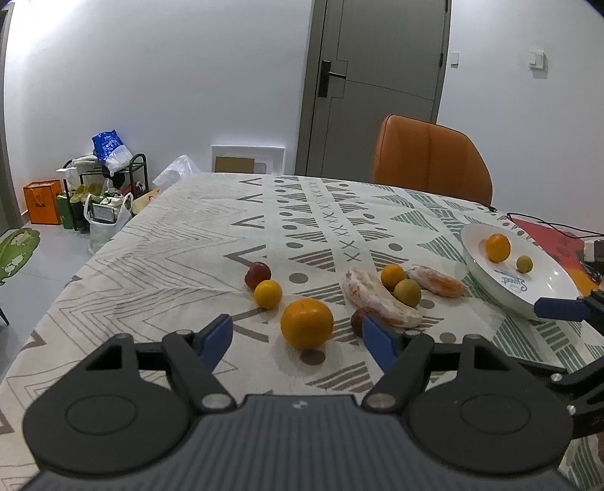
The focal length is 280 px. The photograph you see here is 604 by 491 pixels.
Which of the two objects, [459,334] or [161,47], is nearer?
[459,334]

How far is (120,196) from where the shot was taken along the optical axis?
136.3 cm

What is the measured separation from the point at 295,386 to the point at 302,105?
1.637m

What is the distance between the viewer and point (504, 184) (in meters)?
1.017

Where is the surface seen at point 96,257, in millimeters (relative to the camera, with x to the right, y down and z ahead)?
(-230, 6, 257)

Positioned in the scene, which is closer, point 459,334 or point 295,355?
point 295,355

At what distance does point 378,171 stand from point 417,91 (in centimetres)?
123.1

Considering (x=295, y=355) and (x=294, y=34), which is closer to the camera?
(x=295, y=355)

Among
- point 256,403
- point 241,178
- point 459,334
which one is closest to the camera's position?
point 256,403

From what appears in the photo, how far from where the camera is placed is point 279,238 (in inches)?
12.61

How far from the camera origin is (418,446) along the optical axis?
0.043 m

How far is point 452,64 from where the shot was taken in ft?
4.144

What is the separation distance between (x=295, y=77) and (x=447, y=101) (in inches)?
37.66

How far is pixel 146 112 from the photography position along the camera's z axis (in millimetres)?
1424

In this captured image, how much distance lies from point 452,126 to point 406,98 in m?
0.340

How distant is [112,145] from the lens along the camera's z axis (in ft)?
4.558

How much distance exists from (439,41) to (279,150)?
1320 mm

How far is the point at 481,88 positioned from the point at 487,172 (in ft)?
2.417

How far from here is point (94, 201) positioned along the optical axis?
4.331 feet

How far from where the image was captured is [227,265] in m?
0.269

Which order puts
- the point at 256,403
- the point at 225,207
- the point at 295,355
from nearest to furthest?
the point at 256,403
the point at 295,355
the point at 225,207

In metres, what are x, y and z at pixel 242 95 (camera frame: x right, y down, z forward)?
(-0.337, -0.919, 1.445)

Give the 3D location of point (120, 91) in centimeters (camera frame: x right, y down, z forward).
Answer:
(-115.1, -103.7, 131.4)
